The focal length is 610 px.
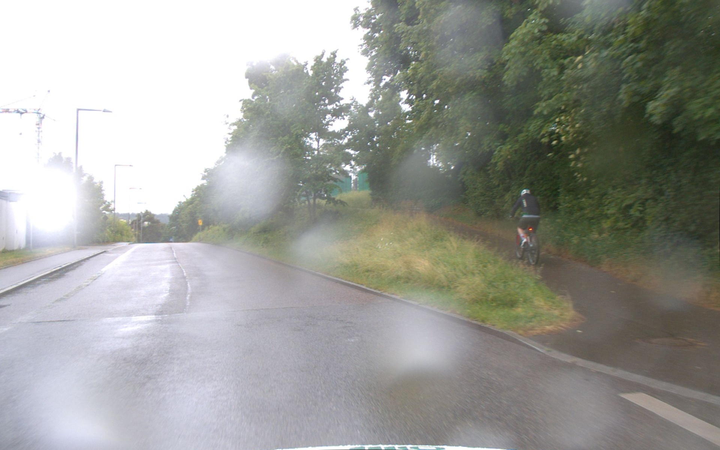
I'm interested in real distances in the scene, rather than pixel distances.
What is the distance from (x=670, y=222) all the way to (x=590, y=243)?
106 inches

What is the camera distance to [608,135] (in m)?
13.5

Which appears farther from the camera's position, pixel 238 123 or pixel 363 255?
pixel 238 123

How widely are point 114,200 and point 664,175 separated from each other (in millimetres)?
55716

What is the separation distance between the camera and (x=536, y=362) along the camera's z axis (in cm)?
642

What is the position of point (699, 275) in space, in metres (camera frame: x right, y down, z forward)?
(5.54, 0.85, 10.07)

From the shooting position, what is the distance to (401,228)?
1961cm

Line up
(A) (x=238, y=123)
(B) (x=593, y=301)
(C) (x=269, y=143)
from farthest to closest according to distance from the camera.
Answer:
(A) (x=238, y=123), (C) (x=269, y=143), (B) (x=593, y=301)

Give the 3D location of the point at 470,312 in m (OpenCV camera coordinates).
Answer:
(1.55, 1.29, 9.00)

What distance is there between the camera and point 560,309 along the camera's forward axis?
8414 mm

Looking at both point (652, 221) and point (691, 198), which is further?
point (652, 221)

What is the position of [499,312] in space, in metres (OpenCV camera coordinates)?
(1.90, 1.24, 8.63)

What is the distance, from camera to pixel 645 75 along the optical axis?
1010 cm

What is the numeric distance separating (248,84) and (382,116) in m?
10.6

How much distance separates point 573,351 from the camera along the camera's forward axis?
6.79m

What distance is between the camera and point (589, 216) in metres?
15.2

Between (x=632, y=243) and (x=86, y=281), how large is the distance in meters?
13.3

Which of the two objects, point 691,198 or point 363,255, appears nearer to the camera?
point 691,198

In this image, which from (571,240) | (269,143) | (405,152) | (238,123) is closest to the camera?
(571,240)

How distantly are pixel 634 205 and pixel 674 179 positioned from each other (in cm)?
148

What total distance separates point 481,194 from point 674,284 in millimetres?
13264

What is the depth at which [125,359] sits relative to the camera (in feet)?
22.4

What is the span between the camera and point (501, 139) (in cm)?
2026
